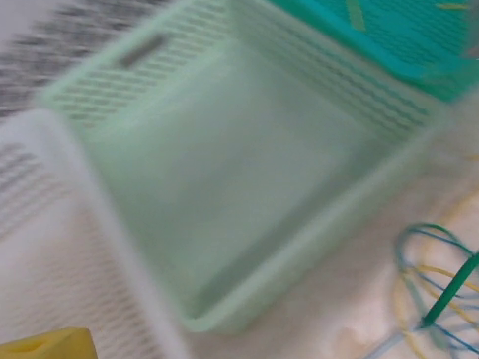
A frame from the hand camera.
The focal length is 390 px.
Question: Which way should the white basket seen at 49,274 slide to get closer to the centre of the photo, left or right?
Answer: right

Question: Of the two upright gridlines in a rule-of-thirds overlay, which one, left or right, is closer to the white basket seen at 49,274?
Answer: left

